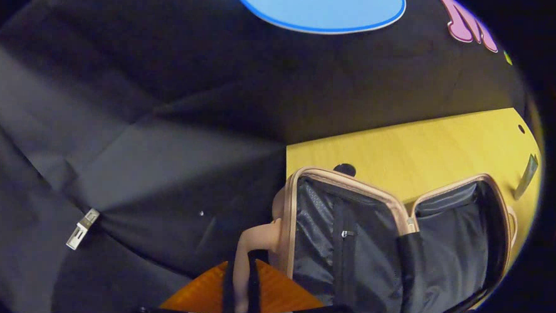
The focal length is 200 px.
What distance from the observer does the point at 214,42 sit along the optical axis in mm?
253

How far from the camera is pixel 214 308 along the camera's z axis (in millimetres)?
66

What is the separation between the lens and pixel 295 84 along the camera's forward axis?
0.351 m

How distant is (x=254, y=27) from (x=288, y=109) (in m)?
0.208

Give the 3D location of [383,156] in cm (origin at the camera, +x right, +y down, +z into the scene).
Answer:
(23.5, -0.4, 39.9)

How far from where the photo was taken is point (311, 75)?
33.4 centimetres

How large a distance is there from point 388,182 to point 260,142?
31.6 centimetres

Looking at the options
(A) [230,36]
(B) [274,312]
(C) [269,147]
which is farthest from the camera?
(C) [269,147]

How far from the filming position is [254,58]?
11.48 inches

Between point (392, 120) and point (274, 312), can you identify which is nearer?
point (274, 312)

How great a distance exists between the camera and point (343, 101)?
0.395 metres

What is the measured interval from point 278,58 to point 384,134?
0.321 meters

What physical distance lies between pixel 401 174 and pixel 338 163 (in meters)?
0.145

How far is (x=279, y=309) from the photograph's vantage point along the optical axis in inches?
2.73

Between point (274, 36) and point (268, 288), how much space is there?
0.336m

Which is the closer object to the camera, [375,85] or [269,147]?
[375,85]

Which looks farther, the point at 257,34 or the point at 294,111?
the point at 294,111

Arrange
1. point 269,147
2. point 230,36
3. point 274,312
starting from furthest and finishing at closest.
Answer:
point 269,147 > point 230,36 > point 274,312

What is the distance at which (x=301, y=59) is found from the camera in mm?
302

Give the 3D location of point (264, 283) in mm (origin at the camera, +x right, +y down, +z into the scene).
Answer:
(-5, 85, 97)

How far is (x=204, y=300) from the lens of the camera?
7.2cm

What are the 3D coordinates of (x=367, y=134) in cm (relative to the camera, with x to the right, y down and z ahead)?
(22.3, -6.4, 46.2)

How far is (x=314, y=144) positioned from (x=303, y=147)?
28 millimetres
